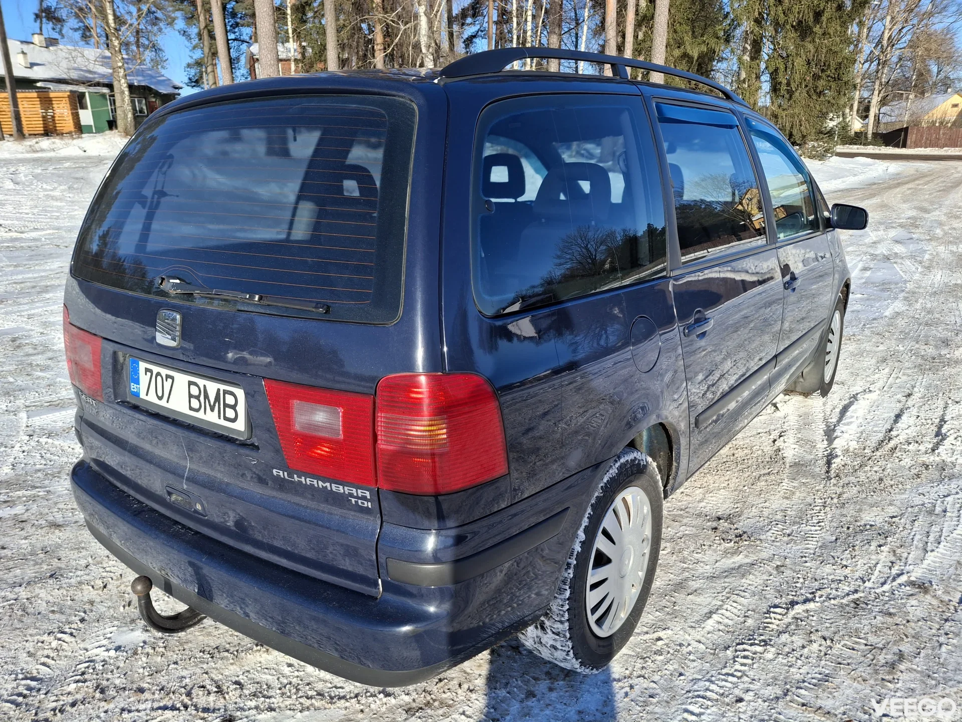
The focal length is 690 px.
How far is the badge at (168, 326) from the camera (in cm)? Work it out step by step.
Edges: (169, 309), (169, 347)
Real size ≈ 9.1 cm
Apparent size = 347 − 309 = 38 px
Distance from the camera = focal length × real size / apparent size = 690 × 9.1 / 38 = 165.2 cm
